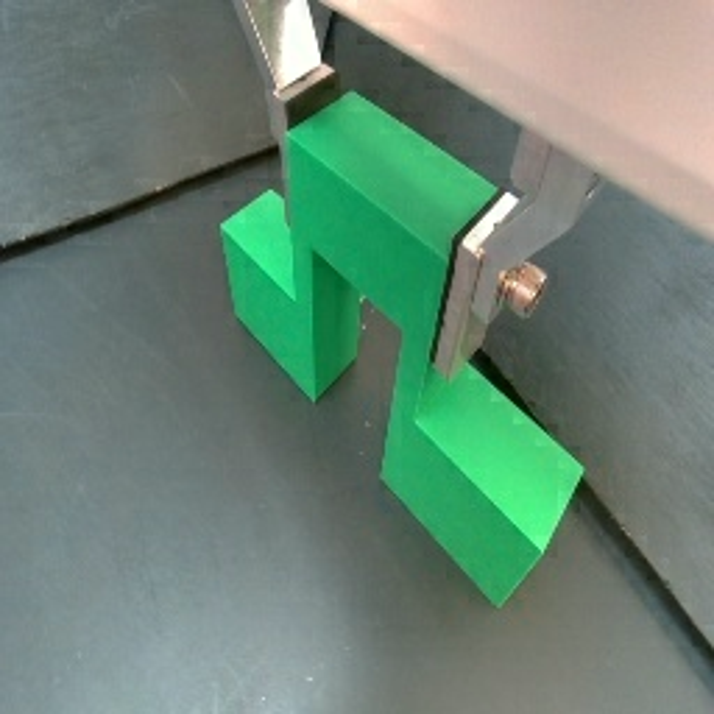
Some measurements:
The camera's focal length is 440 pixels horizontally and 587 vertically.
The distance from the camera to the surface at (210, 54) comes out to 0.28 meters.
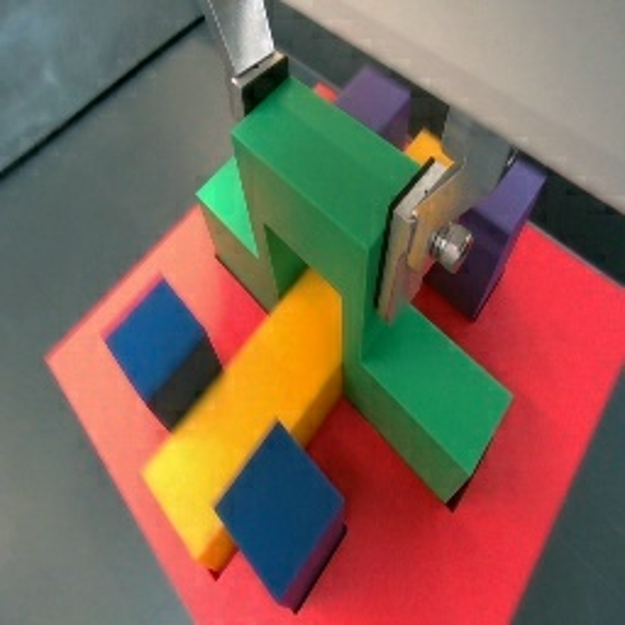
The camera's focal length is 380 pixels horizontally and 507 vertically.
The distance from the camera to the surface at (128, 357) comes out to 0.14 meters.
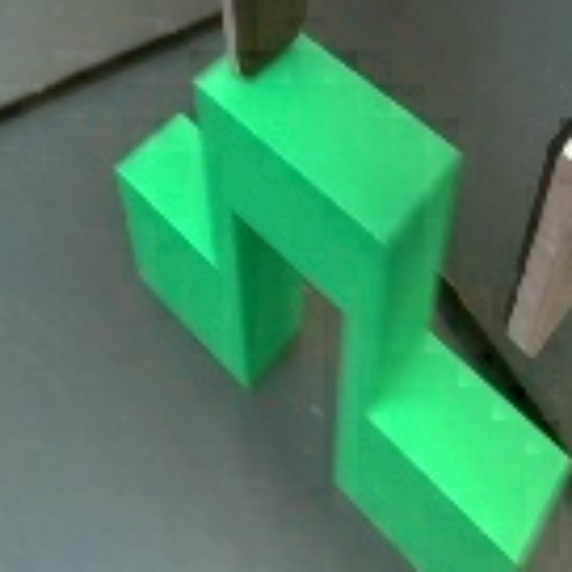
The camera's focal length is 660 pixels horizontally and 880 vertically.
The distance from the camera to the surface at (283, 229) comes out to 0.17 meters.
